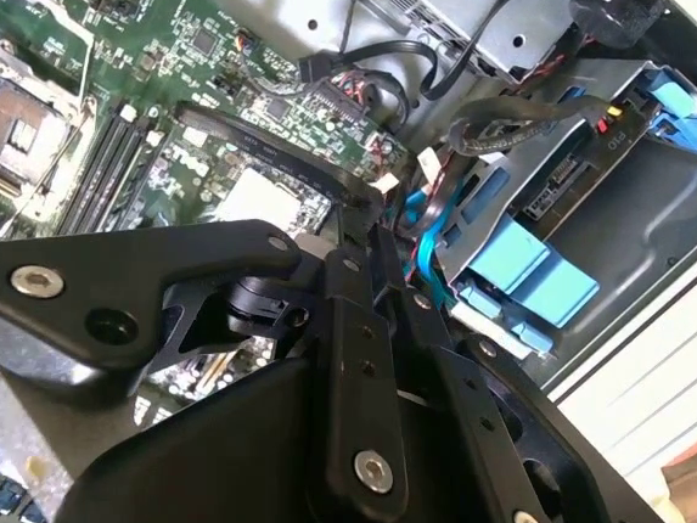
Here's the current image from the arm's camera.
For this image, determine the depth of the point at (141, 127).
roughly 11.6in
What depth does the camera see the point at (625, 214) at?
roughly 9.5in
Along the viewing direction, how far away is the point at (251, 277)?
roughly 4.0in
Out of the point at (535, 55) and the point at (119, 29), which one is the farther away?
the point at (119, 29)
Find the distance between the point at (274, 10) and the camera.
roughly 11.7in
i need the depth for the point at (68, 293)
roughly 2.7in
